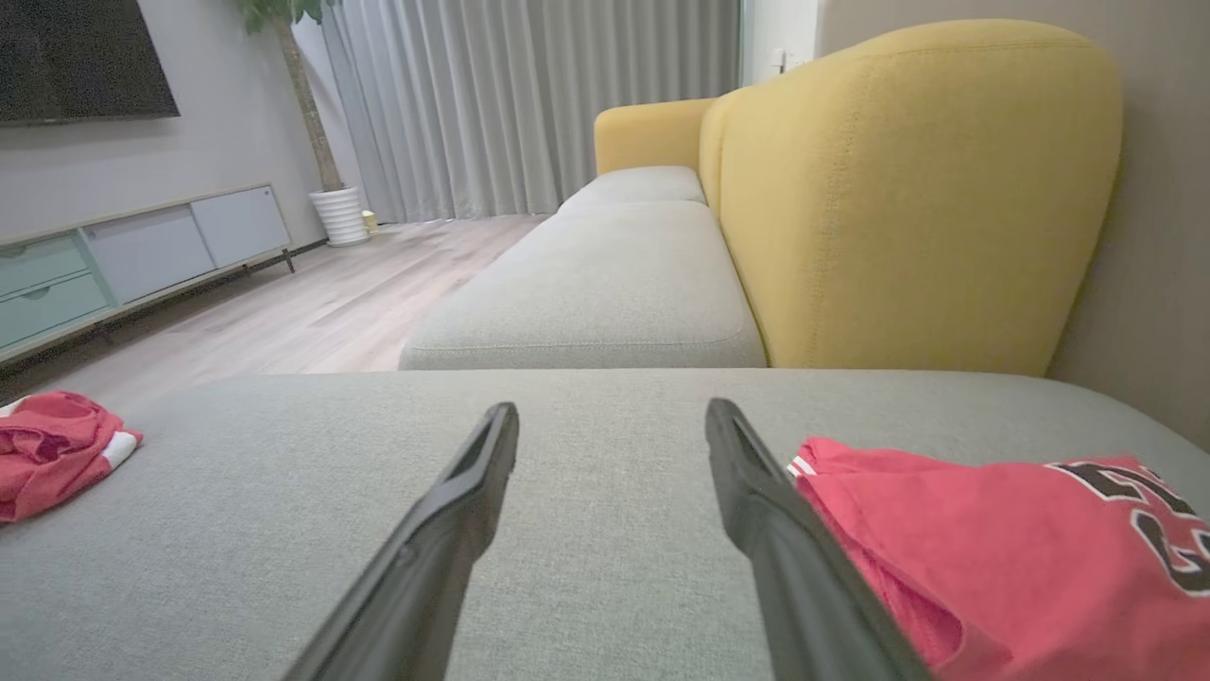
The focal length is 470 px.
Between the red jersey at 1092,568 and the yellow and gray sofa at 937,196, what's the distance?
The yellow and gray sofa at 937,196 lies at a distance from the red jersey at 1092,568 of about 39.7 centimeters.

